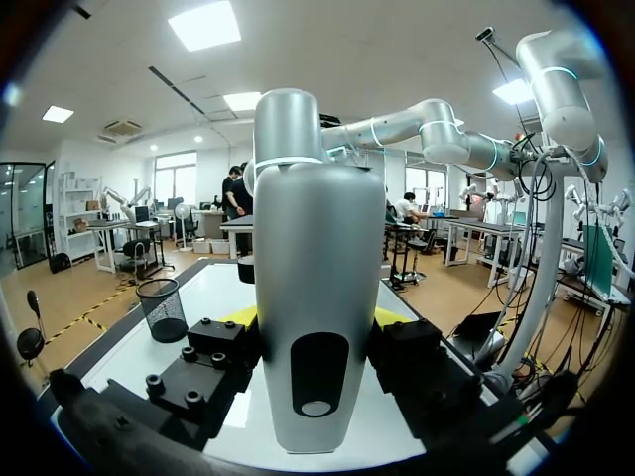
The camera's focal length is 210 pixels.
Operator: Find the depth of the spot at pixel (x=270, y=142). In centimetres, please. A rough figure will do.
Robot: About 25 centimetres
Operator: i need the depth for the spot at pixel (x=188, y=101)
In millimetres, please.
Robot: About 2368 millimetres
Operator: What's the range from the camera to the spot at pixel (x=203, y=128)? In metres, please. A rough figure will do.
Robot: About 3.51 metres
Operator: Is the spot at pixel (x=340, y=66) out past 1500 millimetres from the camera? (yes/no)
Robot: Yes
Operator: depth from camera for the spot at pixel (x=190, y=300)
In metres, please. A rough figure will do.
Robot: About 0.42 metres
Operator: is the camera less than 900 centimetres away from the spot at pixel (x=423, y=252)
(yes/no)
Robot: Yes
